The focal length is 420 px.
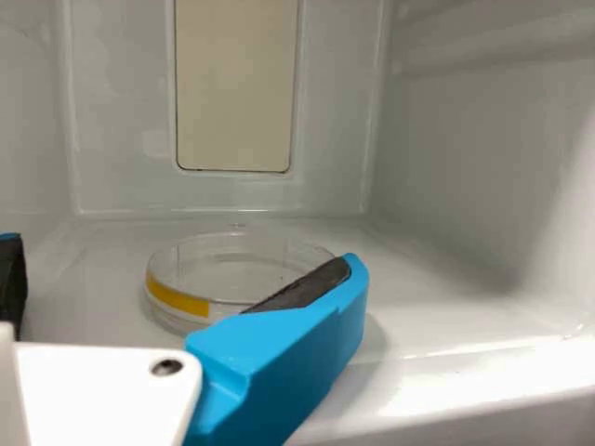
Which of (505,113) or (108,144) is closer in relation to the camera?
(505,113)

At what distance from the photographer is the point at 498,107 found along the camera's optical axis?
24.0 cm

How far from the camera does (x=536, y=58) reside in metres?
0.21

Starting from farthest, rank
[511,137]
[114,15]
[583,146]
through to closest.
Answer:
1. [114,15]
2. [511,137]
3. [583,146]

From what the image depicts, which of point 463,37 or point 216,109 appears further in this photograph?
point 216,109

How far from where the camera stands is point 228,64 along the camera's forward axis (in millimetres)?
312

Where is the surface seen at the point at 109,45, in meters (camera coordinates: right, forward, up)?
(-0.132, 0.295, 0.124)

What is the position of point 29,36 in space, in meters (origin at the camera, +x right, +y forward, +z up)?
(-0.171, 0.268, 0.119)

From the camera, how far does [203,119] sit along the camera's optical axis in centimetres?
32.4

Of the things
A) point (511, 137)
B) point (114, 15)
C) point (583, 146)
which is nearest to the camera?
point (583, 146)

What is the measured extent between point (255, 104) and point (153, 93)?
2.95 inches

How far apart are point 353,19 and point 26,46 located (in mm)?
223

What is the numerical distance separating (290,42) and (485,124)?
0.15 metres

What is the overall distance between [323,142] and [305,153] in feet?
0.06

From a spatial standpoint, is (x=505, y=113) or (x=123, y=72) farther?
(x=123, y=72)

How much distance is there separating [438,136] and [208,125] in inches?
6.76

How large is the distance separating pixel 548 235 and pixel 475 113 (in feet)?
0.29

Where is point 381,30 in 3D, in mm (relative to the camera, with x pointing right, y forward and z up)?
(64, 322, 147)

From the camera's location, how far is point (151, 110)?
0.32 metres

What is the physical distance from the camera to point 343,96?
33.7 cm

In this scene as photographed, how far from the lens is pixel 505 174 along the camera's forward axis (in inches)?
9.33

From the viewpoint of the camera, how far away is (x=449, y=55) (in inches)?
10.96

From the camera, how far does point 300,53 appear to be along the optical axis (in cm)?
31.8
